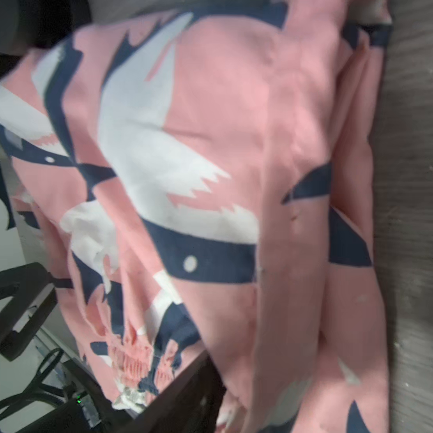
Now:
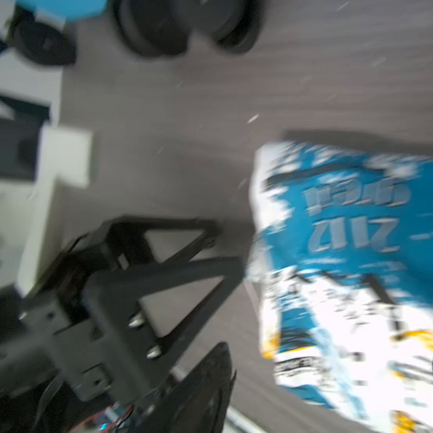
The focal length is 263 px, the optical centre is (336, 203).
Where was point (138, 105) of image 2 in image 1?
hidden
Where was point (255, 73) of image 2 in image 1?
hidden
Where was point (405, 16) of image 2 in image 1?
out of view
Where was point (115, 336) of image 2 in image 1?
out of view
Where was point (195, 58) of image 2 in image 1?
hidden
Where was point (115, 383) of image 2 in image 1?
out of view
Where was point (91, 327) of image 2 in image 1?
out of view
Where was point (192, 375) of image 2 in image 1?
on the gripper
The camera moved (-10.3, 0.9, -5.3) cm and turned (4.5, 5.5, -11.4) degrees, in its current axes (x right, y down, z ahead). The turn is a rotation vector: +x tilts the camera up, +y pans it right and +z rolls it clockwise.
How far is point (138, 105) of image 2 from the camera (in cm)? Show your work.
In image 1: hidden, so can't triangulate
Depth by eye ≈ 33.5 cm
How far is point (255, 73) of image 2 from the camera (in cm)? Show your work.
In image 1: hidden, so can't triangulate
Depth by eye ≈ 24.2 cm
